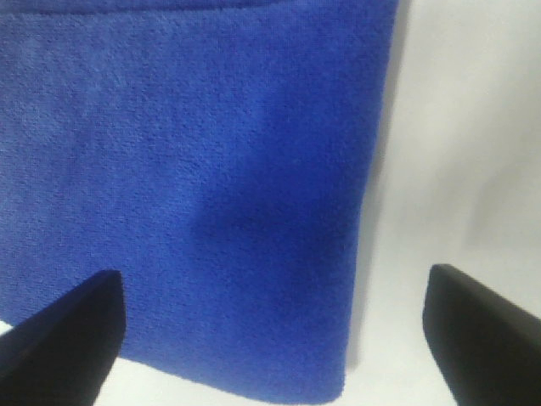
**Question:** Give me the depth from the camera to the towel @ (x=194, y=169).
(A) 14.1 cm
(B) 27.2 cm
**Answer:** A

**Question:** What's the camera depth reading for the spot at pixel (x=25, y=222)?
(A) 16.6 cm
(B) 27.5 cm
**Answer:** A

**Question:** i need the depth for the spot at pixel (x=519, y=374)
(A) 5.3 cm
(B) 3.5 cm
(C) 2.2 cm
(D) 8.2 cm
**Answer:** D

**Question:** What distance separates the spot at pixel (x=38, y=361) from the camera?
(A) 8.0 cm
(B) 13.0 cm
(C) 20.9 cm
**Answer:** A

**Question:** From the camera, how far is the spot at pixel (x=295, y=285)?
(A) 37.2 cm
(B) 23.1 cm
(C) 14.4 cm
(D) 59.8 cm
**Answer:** C

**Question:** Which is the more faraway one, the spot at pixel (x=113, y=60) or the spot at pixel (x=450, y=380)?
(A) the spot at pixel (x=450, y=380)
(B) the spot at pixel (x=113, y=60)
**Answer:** B

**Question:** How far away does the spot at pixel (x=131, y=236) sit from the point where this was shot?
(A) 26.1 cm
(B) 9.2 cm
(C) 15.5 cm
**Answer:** C

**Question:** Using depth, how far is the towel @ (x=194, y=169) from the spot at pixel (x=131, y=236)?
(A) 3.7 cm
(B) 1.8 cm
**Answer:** A

